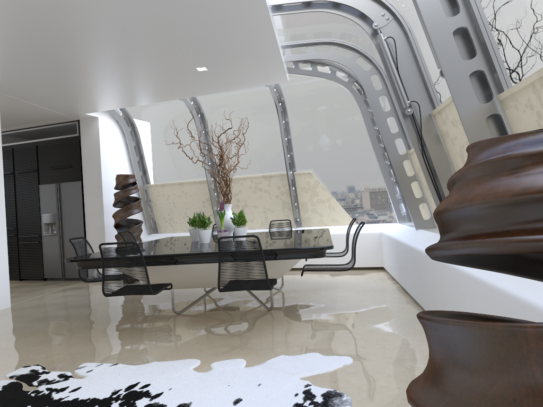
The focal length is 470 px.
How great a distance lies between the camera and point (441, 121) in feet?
13.8

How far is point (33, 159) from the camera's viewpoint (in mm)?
8858

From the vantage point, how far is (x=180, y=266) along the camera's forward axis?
15.0 ft

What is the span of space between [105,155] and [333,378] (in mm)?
6683

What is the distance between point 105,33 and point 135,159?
15.6 ft

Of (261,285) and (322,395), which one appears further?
(261,285)

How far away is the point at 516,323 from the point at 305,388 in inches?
92.7

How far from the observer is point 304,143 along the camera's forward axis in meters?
8.16

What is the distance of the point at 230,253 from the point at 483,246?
3.14 meters

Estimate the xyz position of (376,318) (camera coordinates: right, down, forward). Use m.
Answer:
(1.01, 1.10, 4.52)

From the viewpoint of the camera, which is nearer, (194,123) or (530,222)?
(530,222)

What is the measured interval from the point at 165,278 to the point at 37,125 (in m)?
5.57

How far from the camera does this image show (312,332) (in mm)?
4160

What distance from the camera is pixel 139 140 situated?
918 centimetres

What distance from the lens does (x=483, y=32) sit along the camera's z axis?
292cm

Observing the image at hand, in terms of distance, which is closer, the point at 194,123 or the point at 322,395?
the point at 322,395

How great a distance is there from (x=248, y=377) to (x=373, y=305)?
91.6 inches

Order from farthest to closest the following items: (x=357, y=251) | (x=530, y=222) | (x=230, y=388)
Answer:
(x=357, y=251) > (x=230, y=388) > (x=530, y=222)

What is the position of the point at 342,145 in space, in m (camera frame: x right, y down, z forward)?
(1.20, -0.98, 7.97)

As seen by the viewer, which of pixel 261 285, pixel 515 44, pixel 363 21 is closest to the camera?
pixel 515 44

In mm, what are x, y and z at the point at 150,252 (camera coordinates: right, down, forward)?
(-1160, 472, 4521)

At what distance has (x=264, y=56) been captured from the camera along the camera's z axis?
18.1 feet

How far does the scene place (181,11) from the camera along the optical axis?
4155 mm
